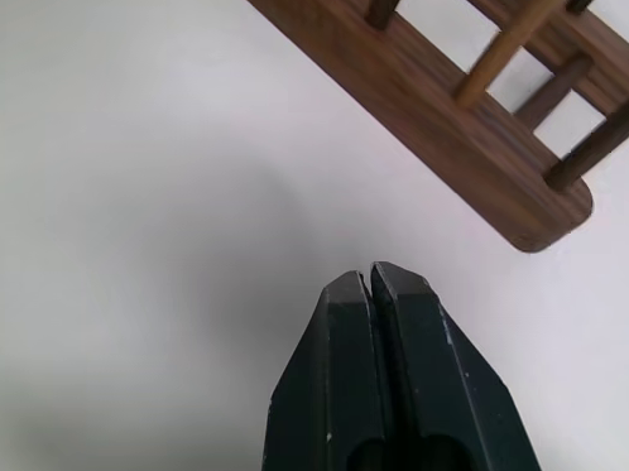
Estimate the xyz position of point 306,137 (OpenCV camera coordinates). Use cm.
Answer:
(-0.3, -3.2, 16.4)

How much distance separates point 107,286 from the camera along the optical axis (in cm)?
12.0

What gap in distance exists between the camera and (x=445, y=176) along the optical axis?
0.549ft

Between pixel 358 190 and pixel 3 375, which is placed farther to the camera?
pixel 358 190

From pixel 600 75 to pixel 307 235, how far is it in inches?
6.21

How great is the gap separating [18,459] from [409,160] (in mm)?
138

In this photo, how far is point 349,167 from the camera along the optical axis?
163mm

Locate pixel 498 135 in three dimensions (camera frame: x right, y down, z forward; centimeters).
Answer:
(5.7, -3.1, 15.5)

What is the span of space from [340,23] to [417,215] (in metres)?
0.066

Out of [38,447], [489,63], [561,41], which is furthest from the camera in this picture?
[561,41]

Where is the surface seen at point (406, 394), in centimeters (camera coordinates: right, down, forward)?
(1.1, 2.0, 6.2)

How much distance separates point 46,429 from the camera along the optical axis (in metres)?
0.100

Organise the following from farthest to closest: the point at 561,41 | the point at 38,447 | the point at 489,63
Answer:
the point at 561,41, the point at 489,63, the point at 38,447

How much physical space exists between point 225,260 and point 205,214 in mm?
16

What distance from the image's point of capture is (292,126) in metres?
0.164

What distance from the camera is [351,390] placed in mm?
62

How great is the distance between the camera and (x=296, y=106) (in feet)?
0.557

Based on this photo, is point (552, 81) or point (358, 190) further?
point (552, 81)

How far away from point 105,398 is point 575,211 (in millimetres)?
139

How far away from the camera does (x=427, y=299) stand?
0.074m

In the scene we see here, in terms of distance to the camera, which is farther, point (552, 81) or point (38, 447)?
point (552, 81)

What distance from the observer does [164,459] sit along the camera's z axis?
99mm

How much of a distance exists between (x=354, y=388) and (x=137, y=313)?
0.241 ft
